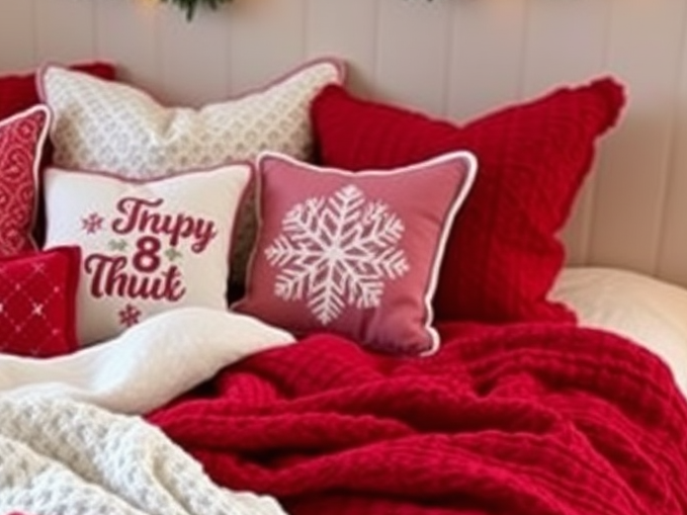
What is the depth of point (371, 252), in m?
1.833
